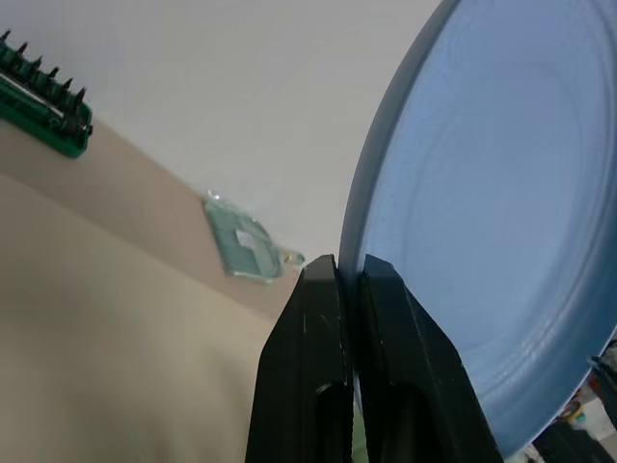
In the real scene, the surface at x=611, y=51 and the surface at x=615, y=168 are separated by 6.5 cm, point to point.
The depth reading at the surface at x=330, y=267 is 8.3 cm.
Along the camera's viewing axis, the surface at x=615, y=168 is 18.5 cm out.
